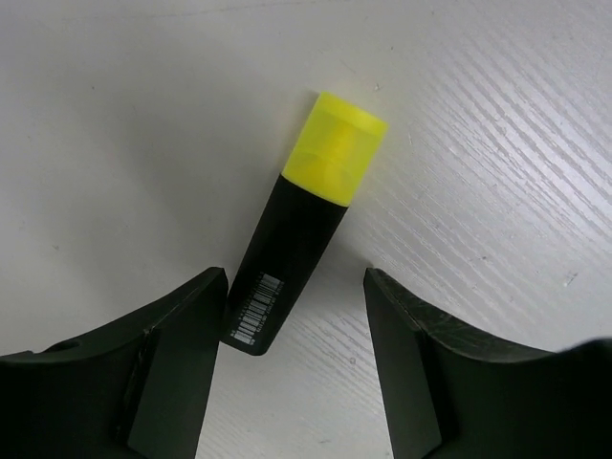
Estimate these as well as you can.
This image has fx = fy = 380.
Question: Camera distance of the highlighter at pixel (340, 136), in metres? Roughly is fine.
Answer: 0.13 metres.

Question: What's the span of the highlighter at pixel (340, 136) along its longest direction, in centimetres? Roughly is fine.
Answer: 10 centimetres.

